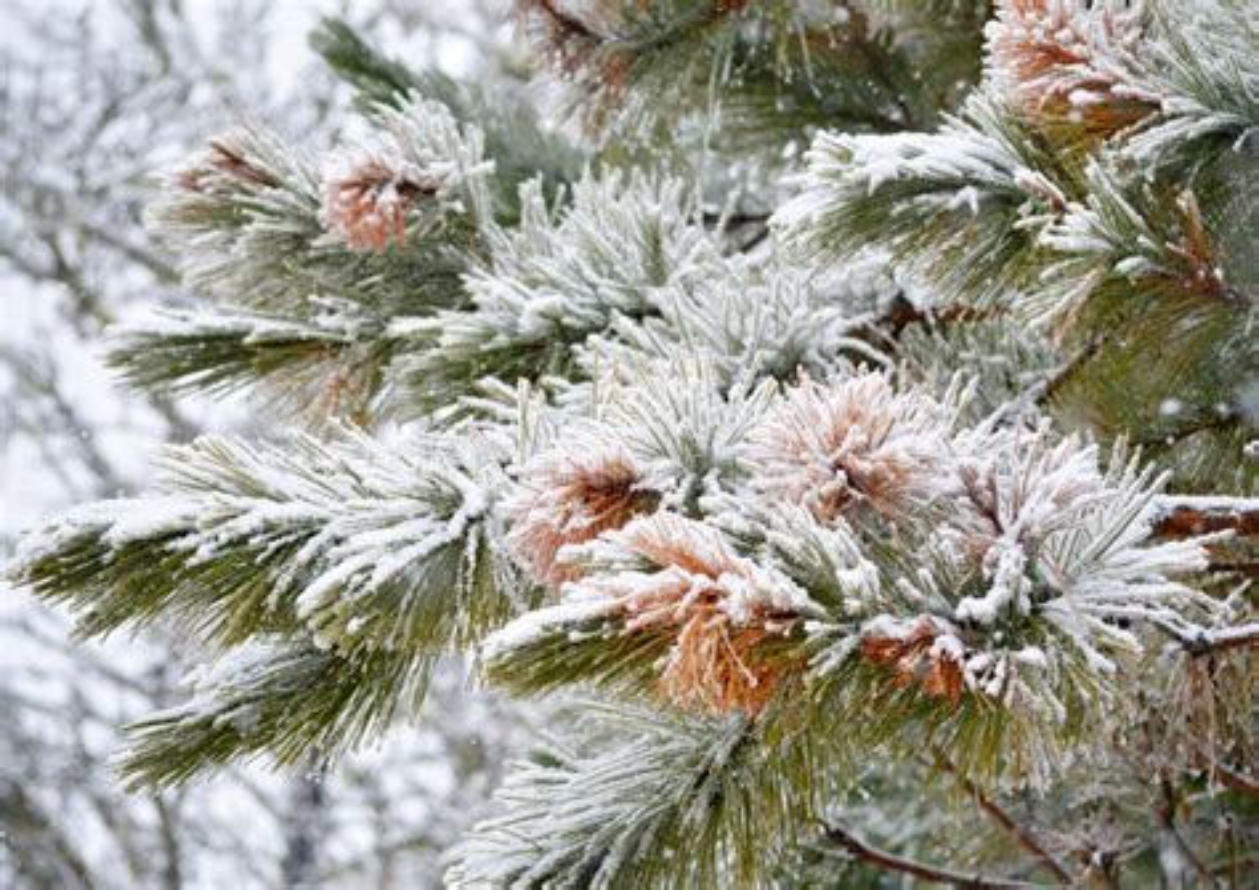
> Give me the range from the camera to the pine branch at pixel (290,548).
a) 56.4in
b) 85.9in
a
